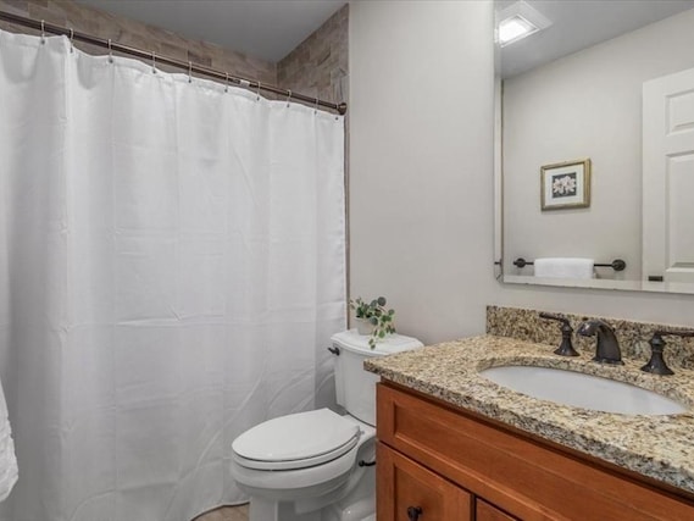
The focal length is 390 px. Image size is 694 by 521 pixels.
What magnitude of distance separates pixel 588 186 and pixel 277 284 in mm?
1304

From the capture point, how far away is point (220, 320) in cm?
169

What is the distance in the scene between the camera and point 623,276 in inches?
42.5

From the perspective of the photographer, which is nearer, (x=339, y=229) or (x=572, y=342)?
(x=572, y=342)

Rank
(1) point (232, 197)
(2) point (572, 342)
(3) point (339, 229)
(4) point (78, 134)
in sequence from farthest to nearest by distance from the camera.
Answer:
(3) point (339, 229) → (1) point (232, 197) → (4) point (78, 134) → (2) point (572, 342)

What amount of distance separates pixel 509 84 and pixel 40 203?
5.49 feet

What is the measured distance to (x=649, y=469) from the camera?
1.82 ft

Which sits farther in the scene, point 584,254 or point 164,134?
point 164,134

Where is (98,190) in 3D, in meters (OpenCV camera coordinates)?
(-0.94, -0.26, 1.44)

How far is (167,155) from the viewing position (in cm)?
156

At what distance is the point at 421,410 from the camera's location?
913 millimetres

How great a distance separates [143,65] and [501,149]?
139 cm

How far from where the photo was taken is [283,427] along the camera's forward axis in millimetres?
1419

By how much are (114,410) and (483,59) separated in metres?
1.89

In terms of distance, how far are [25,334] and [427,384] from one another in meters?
1.38

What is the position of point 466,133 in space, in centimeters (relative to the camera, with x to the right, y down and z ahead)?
(44, -47, 145)

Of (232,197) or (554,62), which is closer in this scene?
(554,62)

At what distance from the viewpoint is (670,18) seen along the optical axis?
1.02m

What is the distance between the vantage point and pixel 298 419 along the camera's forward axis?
1490mm

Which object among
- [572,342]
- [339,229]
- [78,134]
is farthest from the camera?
[339,229]

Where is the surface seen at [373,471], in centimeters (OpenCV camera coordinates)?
(10, 81, 148)

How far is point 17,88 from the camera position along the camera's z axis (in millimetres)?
1311

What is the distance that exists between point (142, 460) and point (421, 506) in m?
1.20
